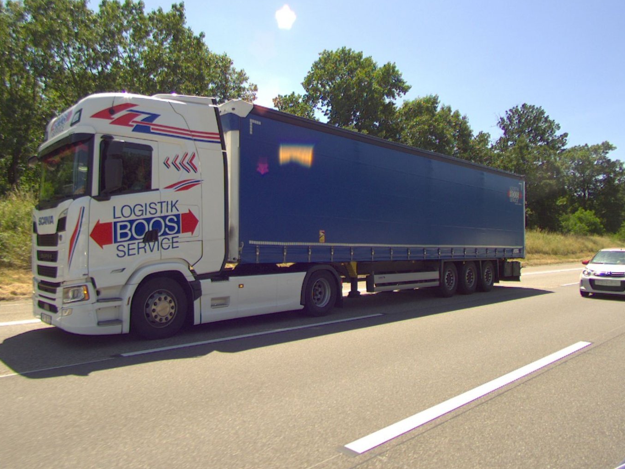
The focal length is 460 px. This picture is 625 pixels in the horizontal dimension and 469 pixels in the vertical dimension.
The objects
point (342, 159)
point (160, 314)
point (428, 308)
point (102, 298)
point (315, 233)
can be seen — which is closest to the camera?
point (102, 298)

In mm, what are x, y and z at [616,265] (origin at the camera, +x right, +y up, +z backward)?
(8749, -878, -14364)

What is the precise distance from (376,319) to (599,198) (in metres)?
86.6

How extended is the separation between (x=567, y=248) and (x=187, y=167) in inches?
1989

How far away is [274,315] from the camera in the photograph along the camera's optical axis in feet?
31.1

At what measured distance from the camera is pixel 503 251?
644 inches

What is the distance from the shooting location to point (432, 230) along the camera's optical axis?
509 inches

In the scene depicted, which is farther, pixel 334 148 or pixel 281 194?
pixel 334 148

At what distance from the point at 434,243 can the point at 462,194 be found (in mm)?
2223

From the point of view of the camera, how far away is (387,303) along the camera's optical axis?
11668 millimetres

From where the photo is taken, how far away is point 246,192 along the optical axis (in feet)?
26.8

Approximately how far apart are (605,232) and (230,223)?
3241 inches

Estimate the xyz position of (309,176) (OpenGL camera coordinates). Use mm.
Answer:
(-82, 1143, -9395)

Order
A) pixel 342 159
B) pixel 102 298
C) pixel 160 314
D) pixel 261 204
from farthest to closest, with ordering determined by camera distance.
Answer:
pixel 342 159 → pixel 261 204 → pixel 160 314 → pixel 102 298

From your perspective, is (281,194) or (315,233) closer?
(281,194)

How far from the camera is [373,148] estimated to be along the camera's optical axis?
11.1 meters

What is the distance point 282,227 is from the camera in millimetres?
8821

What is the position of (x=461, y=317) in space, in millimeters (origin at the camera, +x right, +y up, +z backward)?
(2995, -1634, -9678)

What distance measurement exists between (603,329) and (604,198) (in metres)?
85.9

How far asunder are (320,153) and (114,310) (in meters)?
5.20

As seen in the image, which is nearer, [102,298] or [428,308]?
[102,298]

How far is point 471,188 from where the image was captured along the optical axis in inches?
580

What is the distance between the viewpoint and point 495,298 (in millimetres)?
13276
